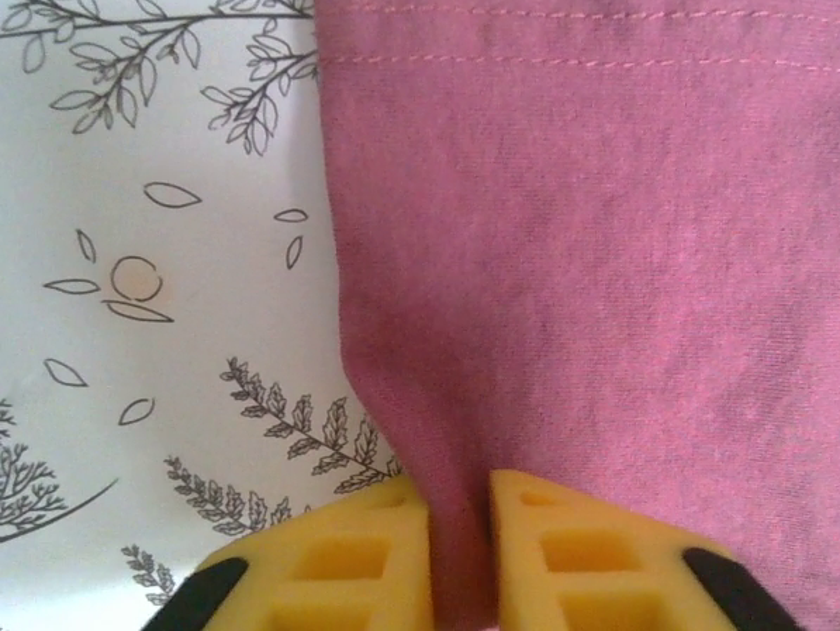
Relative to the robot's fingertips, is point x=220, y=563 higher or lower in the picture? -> lower
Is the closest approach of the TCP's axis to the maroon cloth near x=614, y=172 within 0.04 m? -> no
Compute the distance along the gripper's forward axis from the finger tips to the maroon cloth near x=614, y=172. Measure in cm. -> 1.3 cm
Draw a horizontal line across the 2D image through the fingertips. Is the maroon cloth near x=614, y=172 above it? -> yes
